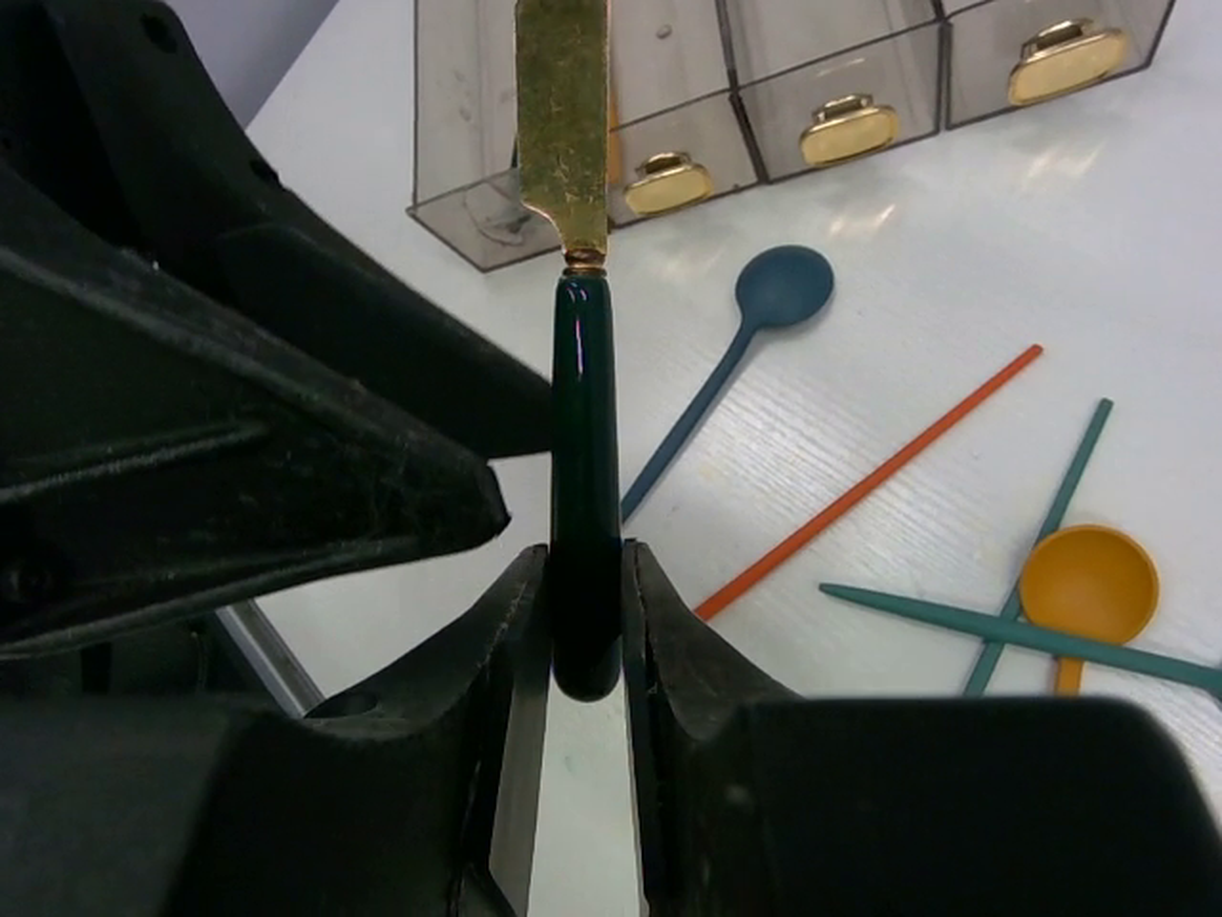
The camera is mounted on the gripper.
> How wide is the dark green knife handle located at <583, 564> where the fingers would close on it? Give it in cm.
1.2 centimeters
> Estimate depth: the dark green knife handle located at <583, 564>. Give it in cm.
13.5 centimeters
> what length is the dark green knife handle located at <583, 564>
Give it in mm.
76 millimeters
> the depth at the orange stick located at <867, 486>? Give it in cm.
30.2 centimeters
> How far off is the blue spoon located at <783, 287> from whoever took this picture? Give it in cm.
33.1 centimeters
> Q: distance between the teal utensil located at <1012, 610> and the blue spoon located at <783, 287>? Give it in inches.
6.3 inches
